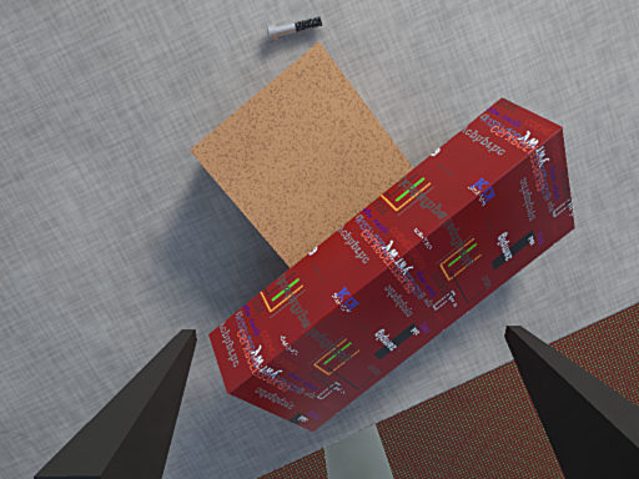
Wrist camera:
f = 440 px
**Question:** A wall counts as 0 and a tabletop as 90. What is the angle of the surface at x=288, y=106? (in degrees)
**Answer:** About 90 degrees

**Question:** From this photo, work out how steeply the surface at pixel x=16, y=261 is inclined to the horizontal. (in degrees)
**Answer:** About 0 degrees

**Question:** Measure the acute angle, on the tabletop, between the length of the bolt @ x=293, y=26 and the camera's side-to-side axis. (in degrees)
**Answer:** About 14 degrees

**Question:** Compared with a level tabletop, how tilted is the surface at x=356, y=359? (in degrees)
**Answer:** About 34 degrees

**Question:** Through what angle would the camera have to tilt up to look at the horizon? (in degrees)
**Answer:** About 79 degrees

